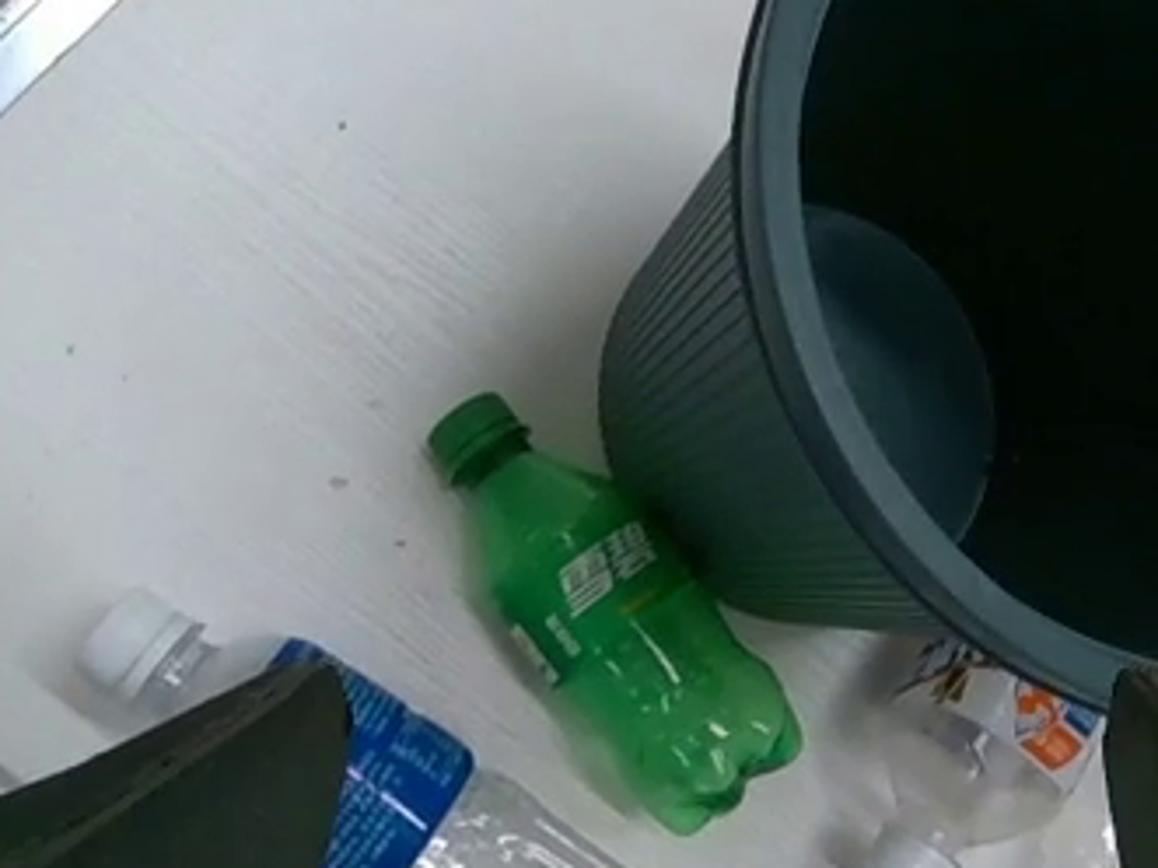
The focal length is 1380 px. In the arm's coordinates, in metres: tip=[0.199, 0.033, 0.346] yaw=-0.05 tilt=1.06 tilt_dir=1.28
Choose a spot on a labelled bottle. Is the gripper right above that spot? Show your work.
Labelled bottle: pixel (589, 582)
Going straight down, the gripper lands at: (375, 708)
Error right in the picture: about 0.063 m
Error up in the picture: about 0.039 m
Picture right, in the arm's axes = (cos(yaw), sin(yaw)) = (cos(-0.05), sin(-0.05)) = (0.999, -0.050)
Picture up, in the arm's axes = (-sin(yaw), cos(yaw)) = (0.050, 0.999)
Move = error right * picture right + error up * picture up = 0.063 * (0.999, -0.050) + 0.039 * (0.050, 0.999) = (0.065, 0.036) m
Target = tip + move = (0.199, 0.033) + (0.065, 0.036) = (0.264, 0.069) m
Length of the move = sqrt(0.065^2 + 0.036^2) = 0.074 m
Lined up (within 0.02 m)? 0.074 >= 0.02, so no
